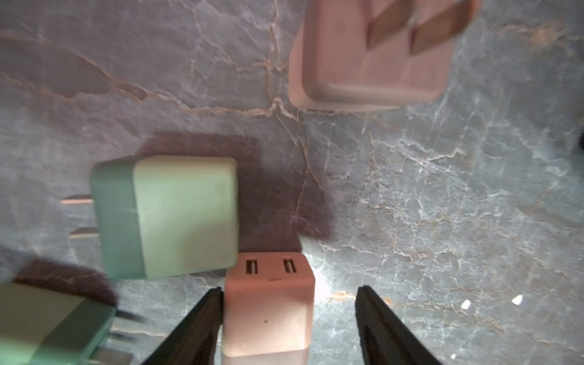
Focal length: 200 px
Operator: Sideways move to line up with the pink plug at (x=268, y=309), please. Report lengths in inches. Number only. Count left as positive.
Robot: 0.4
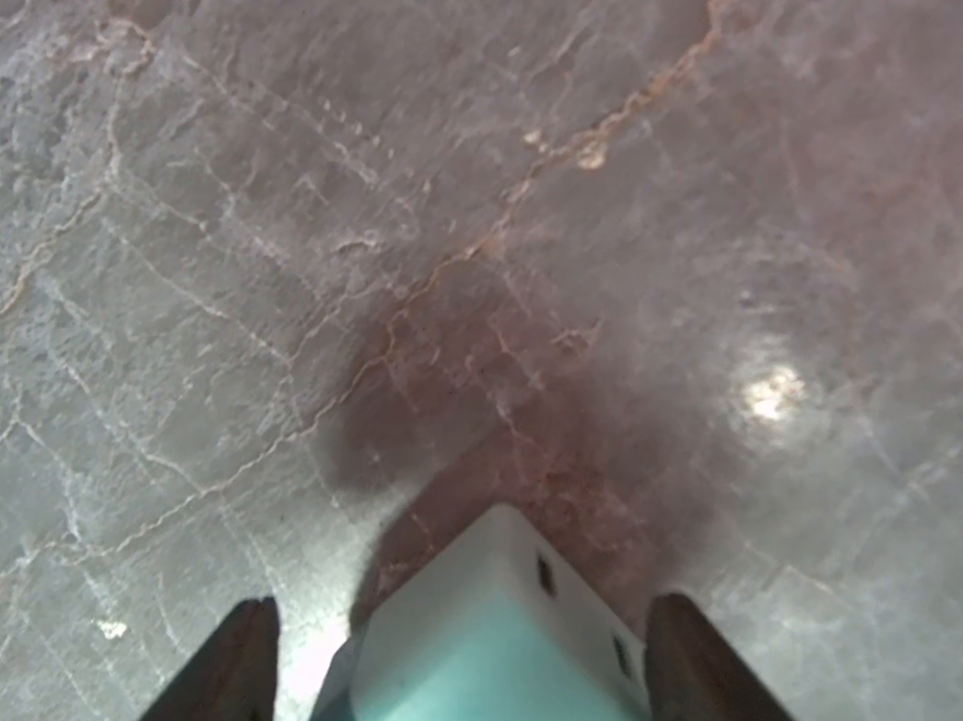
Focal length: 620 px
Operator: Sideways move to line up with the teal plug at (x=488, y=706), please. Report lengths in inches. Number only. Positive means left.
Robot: -0.2
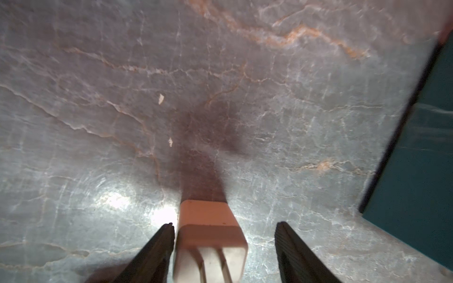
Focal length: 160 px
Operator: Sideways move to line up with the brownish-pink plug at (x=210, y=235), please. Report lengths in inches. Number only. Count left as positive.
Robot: 0.3
